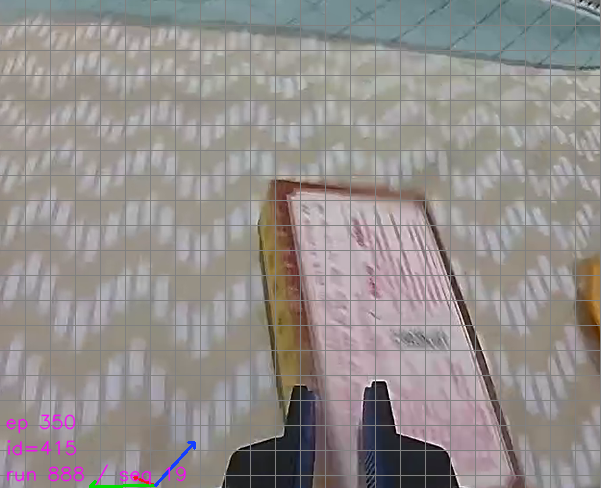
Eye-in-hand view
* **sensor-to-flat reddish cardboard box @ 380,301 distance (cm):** 15.8
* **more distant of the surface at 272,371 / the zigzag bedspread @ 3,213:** zigzag bedspread @ 3,213
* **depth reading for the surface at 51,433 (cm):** 14.7
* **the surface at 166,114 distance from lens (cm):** 24.8
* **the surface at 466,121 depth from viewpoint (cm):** 27.3
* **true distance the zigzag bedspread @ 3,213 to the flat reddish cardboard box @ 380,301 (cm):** 15.7
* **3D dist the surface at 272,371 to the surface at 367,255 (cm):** 4.8
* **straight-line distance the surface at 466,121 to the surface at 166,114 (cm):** 15.4
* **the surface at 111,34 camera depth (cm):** 28.8
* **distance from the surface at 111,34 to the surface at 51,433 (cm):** 23.3
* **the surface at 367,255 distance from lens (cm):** 17.1
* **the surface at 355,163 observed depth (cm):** 24.0
